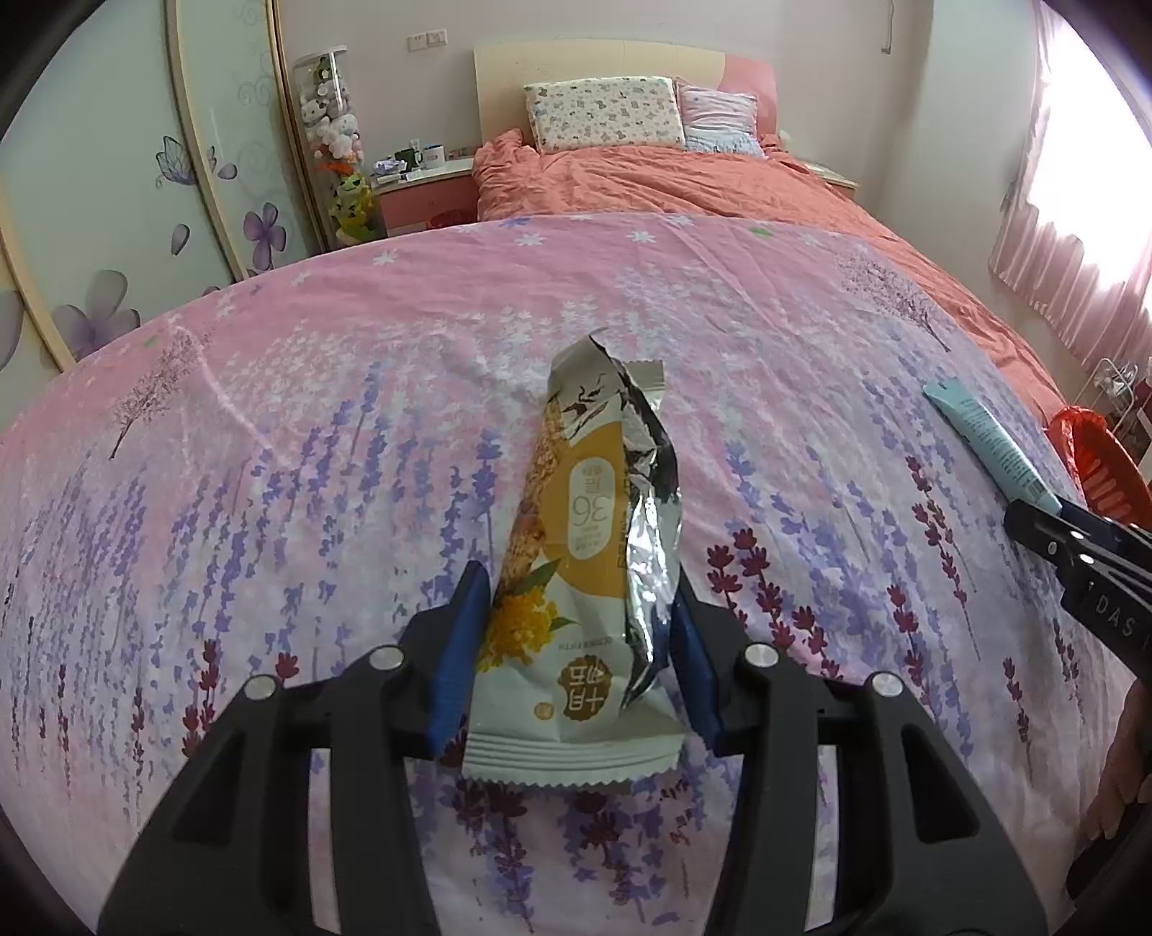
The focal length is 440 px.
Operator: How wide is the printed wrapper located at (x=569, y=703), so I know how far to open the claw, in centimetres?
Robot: Best guess: 4.0 centimetres.
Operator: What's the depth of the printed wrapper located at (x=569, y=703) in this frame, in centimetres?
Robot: Roughly 8.2 centimetres.
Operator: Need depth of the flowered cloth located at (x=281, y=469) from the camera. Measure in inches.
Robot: Estimated at 6.1 inches.
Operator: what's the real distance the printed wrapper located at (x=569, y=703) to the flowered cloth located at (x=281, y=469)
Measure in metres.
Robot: Around 0.150 metres, point to point.
